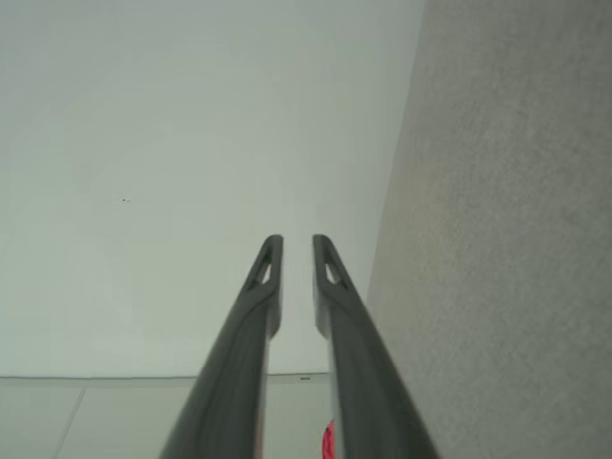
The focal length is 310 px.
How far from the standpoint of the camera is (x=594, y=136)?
0.131 m

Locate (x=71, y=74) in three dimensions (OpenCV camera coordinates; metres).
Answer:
(-0.412, -0.272, 0.513)

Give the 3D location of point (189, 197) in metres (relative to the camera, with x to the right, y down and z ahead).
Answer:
(-0.252, -0.070, 0.661)

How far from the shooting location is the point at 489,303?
197 millimetres

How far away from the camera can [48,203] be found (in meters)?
0.642

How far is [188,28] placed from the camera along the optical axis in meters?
0.490

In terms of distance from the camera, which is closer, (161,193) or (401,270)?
(401,270)

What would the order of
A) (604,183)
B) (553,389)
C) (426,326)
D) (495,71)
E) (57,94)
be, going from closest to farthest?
(604,183) → (553,389) → (495,71) → (426,326) → (57,94)

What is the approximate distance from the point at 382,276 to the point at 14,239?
2.712 ft

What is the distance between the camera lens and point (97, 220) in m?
0.672

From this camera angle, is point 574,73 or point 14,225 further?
point 14,225

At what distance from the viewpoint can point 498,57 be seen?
0.184 m

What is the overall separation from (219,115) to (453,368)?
1.758 ft

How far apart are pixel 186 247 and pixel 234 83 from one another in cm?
38.9

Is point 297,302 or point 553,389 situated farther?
point 297,302

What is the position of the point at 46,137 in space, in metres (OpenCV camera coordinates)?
(-0.503, -0.179, 0.567)

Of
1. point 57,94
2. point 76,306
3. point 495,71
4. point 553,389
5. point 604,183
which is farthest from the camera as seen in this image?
point 76,306

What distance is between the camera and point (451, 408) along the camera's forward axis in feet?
0.788

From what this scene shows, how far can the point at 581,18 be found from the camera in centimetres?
13.2

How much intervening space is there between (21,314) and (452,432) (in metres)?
1.070

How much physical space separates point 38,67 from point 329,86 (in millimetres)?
509

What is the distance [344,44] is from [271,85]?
13.9 centimetres

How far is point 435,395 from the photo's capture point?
0.858ft
